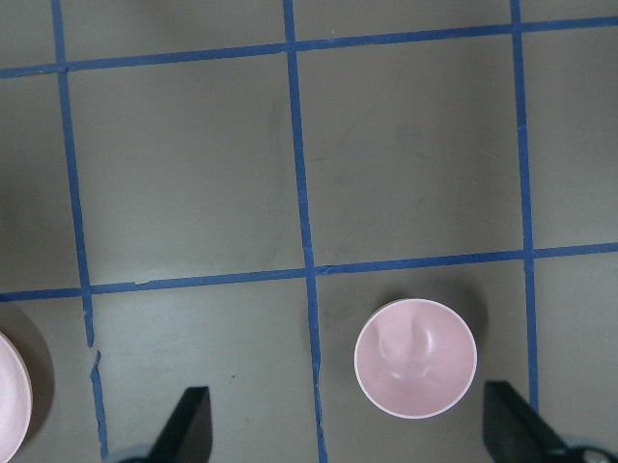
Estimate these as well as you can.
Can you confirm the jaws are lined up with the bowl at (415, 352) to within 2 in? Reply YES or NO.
NO

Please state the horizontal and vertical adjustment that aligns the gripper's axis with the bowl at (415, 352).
right 98 mm, down 105 mm

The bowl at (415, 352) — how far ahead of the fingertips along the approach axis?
~316 mm

